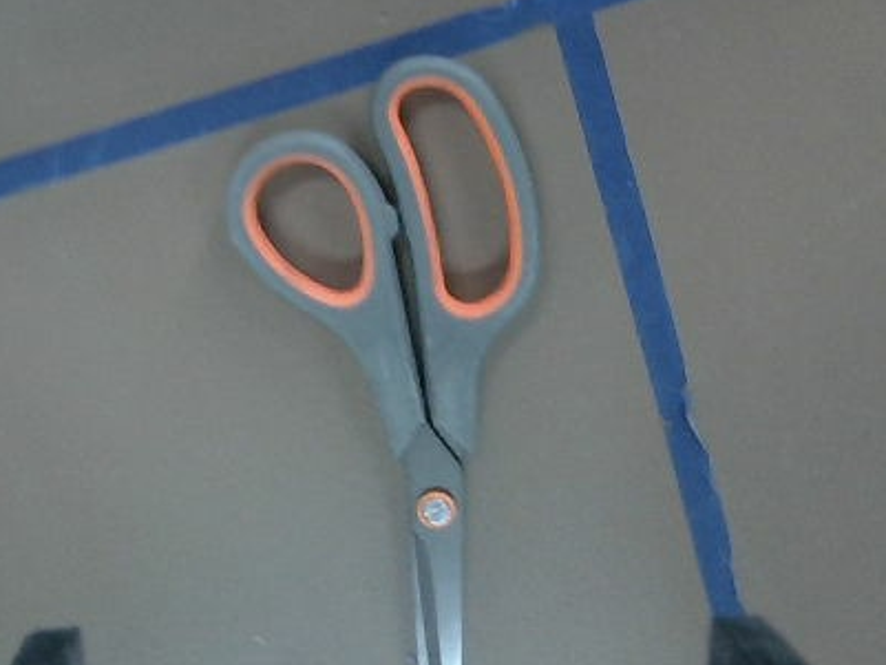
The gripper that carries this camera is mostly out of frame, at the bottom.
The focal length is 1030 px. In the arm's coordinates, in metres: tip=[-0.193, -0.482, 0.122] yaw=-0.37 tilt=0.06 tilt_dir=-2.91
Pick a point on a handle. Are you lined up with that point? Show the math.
Handle: pixel (458, 330)
Where the gripper would land: (384, 429)
Offset right in the picture ≈ 0.019 m
Offset up in the picture ≈ 0.028 m
Picture right, in the arm's axes = (cos(yaw), sin(yaw)) = (cos(-0.37), sin(-0.37)) = (0.932, -0.362)
Picture up, in the arm's axes = (-sin(yaw), cos(yaw)) = (0.362, 0.932)
Move = offset right × picture right + offset up × picture up = 0.019 × (0.932, -0.362) + 0.028 × (0.362, 0.932) = (0.028, 0.019) m
Goal = tip + move = (-0.193, -0.482) + (0.028, 0.019) = (-0.165, -0.463) m
Distance to move = √(0.028² + 0.019²) = 0.034 m
Lined up (within 0.02 m)? 0.034 ≥ 0.02, so no
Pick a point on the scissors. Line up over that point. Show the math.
Scissors: pixel (425, 363)
Where the gripper would land: (384, 429)
Offset right in the picture ≈ 0.011 m
Offset up in the picture ≈ 0.018 m
Picture right, in the arm's axes = (cos(yaw), sin(yaw)) = (cos(-0.37), sin(-0.37)) = (0.932, -0.362)
Picture up, in the arm's axes = (-sin(yaw), cos(yaw)) = (0.362, 0.932)
Move = offset right × picture right + offset up × picture up = 0.011 × (0.932, -0.362) + 0.018 × (0.362, 0.932) = (0.017, 0.013) m
Goal = tip + move = (-0.193, -0.482) + (0.017, 0.013) = (-0.176, -0.469) m
Distance to move = √(0.017² + 0.013²) = 0.021 m
Lined up before the move (within 0.02 m)? 0.021 ≥ 0.02, so no
